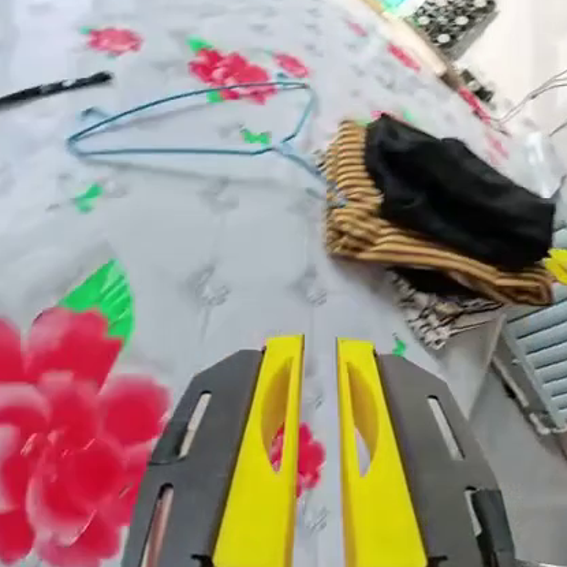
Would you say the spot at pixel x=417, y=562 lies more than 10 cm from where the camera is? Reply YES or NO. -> NO.
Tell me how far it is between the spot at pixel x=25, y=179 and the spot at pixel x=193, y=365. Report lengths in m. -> About 0.228 m.
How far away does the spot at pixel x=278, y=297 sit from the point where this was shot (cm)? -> About 37.8 cm.
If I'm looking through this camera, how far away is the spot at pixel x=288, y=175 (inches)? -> About 18.4 in.
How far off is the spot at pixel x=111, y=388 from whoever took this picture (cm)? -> About 26.1 cm.
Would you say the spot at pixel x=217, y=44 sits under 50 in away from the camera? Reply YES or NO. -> YES.
